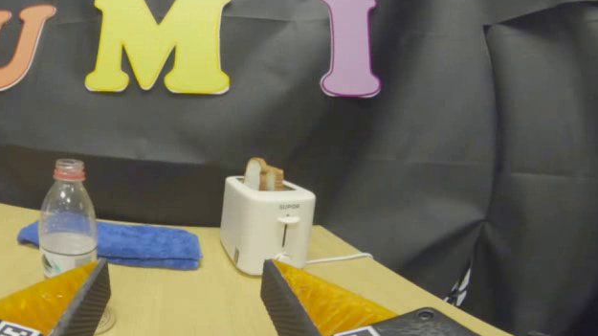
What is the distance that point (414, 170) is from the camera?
2.438 feet

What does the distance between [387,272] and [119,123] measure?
68.8 centimetres

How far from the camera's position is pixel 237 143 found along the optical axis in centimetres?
67.9

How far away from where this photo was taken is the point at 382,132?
729 mm

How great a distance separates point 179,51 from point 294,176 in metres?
0.434

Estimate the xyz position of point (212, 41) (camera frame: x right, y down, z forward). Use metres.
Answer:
(-0.186, -0.333, 0.639)

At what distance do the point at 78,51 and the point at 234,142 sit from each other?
1.607ft

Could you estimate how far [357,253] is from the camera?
64.6cm

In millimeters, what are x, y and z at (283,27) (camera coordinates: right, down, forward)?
(-16, -372, 662)

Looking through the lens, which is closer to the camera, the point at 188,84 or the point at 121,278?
the point at 121,278

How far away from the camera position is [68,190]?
22.9 centimetres

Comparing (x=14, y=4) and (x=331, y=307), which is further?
(x=14, y=4)

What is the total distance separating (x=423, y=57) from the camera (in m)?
0.696

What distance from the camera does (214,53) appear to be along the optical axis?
64.3cm

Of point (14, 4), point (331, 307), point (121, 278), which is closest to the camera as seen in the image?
point (331, 307)

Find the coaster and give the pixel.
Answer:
[105,322]

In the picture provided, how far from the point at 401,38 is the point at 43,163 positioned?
98.0cm

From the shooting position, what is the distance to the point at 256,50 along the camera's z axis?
2.166 ft
